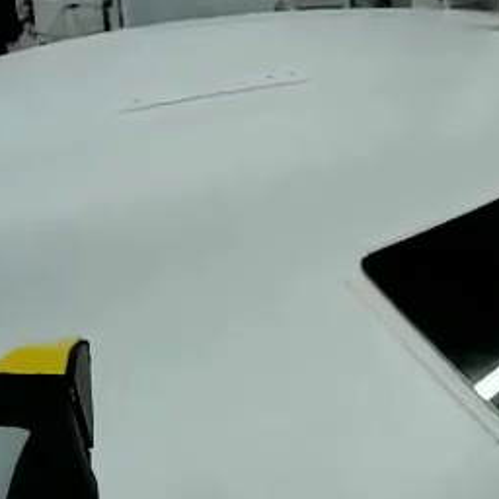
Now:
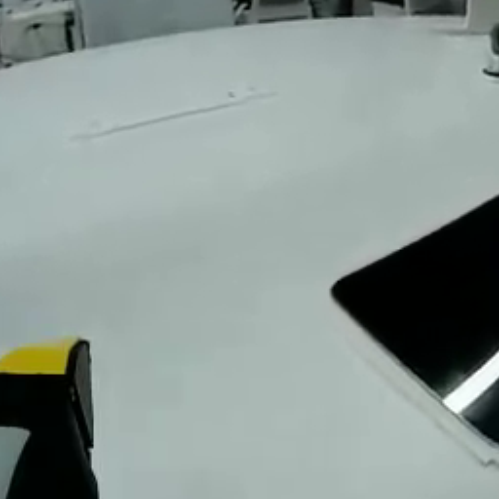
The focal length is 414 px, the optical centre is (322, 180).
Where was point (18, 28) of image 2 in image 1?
[55, 7]
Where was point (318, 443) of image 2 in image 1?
[339, 412]
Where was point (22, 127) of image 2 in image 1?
[58, 101]
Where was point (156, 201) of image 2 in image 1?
[192, 174]
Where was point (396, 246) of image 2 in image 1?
[427, 228]
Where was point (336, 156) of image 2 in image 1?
[371, 140]
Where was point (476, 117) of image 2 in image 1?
out of view
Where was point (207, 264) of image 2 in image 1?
[240, 235]
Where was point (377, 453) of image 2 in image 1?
[396, 426]
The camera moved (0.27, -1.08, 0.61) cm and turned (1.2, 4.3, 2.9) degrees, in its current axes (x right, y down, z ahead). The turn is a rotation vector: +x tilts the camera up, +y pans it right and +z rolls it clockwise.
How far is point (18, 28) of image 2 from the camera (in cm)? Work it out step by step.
In image 1: (55, 7)
Lens distortion: too large to triangulate
Estimated depth ~ 192.9 cm
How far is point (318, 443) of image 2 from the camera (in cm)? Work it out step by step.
In image 1: (339, 412)
Lens distortion: too large to triangulate
Estimated depth ~ 17.7 cm
